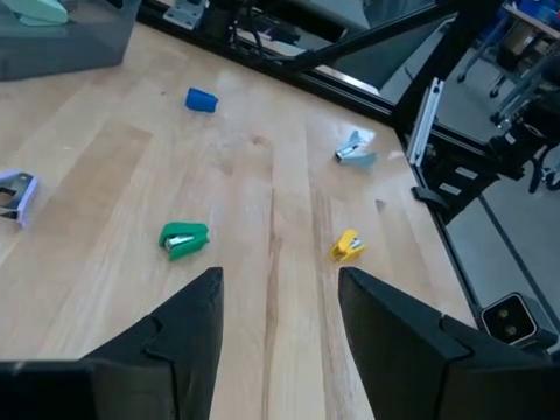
(1) Horizontally in the frame, is the hand to the right or left of the grey bin located at (7, 50)?
Solution: right
(2) If the robot moves its gripper to the left, does the gripper head away from the purple staple remover?
Solution: no
(3) Where is the purple staple remover vertically in the frame compared to the grey bin located at (7, 50), up or down?
Solution: down
(4) Would 40 cm of travel straight ahead put the fingertips further forward than the purple staple remover?
Solution: yes
